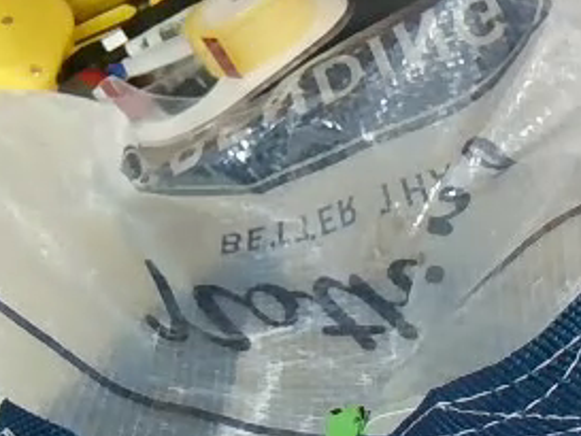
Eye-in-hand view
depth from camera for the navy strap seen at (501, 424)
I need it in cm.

11 cm

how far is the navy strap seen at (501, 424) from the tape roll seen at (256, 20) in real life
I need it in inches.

7 in

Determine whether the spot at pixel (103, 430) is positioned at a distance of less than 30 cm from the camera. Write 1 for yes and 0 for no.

1

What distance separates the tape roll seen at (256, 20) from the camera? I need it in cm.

26 cm

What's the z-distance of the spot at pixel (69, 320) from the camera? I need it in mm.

182 mm

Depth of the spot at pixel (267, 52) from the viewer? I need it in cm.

26 cm

